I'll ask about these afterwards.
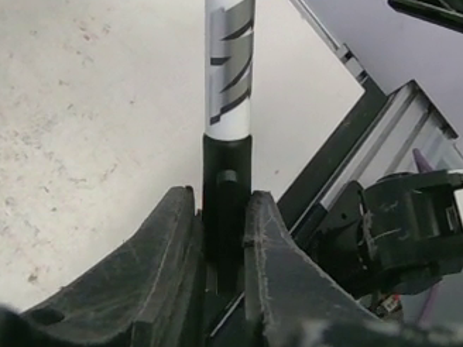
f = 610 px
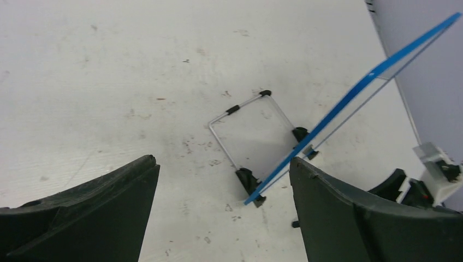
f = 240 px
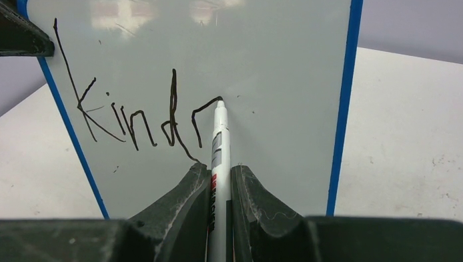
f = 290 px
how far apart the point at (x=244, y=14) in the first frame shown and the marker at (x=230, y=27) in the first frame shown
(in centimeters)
Going straight from the point at (x=244, y=14) in the first frame shown to the marker at (x=230, y=27) in the first frame shown covers 0.4 cm.
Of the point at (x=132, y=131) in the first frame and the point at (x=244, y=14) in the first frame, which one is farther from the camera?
Of the point at (x=244, y=14) in the first frame and the point at (x=132, y=131) in the first frame, the more remote from the camera is the point at (x=132, y=131) in the first frame.
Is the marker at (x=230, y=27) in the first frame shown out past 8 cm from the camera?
yes
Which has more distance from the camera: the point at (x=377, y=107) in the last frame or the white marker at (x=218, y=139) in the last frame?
Of the two, the white marker at (x=218, y=139) in the last frame and the point at (x=377, y=107) in the last frame, the farther is the point at (x=377, y=107) in the last frame.
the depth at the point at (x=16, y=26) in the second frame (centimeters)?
The distance between the lens and the point at (x=16, y=26) in the second frame is 33.4 cm.
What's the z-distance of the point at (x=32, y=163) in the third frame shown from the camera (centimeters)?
Seen from the camera, the point at (x=32, y=163) in the third frame shown lies at a depth of 49.2 cm.
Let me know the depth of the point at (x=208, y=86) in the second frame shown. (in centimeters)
The camera's distance to the point at (x=208, y=86) in the second frame shown comes out to 44.0 cm.
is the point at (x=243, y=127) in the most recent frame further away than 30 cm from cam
no
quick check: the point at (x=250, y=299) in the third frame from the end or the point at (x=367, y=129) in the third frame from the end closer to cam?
Of the point at (x=250, y=299) in the third frame from the end and the point at (x=367, y=129) in the third frame from the end, the lower depth value goes to the point at (x=250, y=299) in the third frame from the end.
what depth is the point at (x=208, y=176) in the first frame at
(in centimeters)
From the look of it, the point at (x=208, y=176) in the first frame is 13.1 cm from the camera.
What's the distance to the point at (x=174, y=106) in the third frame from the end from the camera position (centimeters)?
The distance from the camera to the point at (x=174, y=106) in the third frame from the end is 53.3 cm.
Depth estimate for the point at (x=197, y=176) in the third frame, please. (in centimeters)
From where the picture was taken, the point at (x=197, y=176) in the third frame is about 11.7 cm away.
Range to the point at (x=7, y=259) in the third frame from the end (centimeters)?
Seen from the camera, the point at (x=7, y=259) in the third frame from the end lies at a depth of 40.5 cm.
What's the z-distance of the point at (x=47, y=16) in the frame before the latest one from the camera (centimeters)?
From where the picture was taken, the point at (x=47, y=16) in the frame before the latest one is about 35.6 cm away.
